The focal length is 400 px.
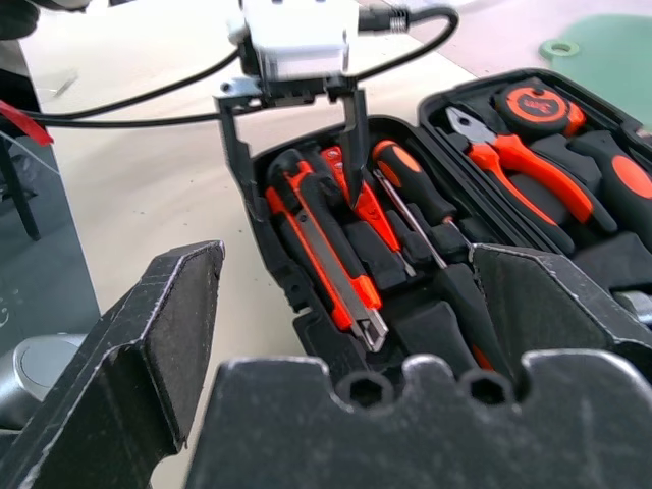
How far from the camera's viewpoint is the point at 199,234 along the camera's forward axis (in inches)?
11.65

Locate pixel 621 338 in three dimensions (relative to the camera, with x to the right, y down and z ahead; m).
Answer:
(0.043, 0.014, 0.058)

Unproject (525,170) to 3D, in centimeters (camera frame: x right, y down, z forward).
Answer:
(14.3, -4.9, 28.7)

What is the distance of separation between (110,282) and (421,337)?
8.18 inches

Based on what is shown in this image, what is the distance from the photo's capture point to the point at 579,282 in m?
0.069

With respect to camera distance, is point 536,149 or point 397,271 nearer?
point 397,271

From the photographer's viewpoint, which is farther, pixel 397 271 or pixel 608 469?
pixel 397 271

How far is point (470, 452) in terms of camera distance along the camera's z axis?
0.135 feet

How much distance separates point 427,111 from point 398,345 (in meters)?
0.200

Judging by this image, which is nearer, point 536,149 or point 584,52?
point 536,149

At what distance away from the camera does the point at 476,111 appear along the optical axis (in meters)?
0.327

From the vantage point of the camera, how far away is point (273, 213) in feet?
0.909

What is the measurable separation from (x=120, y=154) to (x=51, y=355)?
181 millimetres

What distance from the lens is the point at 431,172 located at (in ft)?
0.956

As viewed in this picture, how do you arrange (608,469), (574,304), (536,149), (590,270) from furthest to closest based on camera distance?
1. (536,149)
2. (590,270)
3. (574,304)
4. (608,469)

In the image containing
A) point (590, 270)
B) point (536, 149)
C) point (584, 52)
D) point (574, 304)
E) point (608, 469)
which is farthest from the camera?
point (584, 52)

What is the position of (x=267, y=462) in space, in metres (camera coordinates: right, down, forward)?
(-0.006, 0.022, 0.041)

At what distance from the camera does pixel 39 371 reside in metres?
0.316

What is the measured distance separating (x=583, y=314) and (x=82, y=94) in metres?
0.486

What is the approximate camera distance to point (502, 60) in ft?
1.370

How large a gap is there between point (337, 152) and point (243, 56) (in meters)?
0.111

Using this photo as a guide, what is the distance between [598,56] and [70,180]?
514 mm

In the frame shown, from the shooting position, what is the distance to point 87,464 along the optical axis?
0.053 meters
